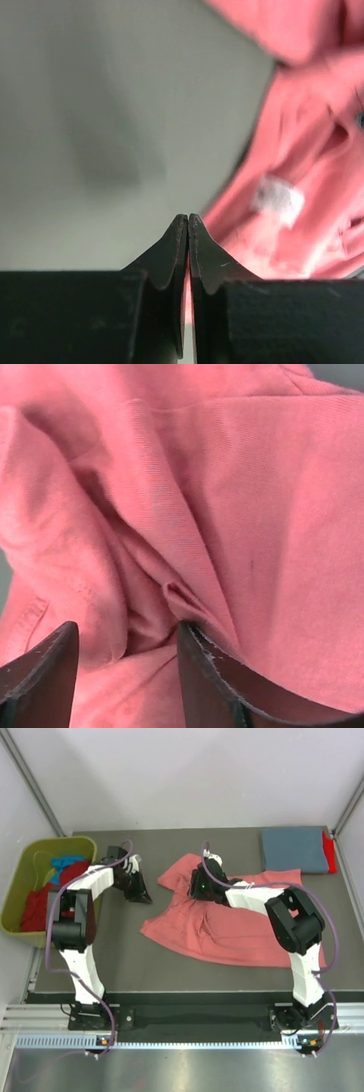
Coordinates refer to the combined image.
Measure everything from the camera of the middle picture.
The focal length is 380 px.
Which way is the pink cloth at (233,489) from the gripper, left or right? Right.
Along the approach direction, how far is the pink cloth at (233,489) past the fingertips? Roughly 0.035 meters.
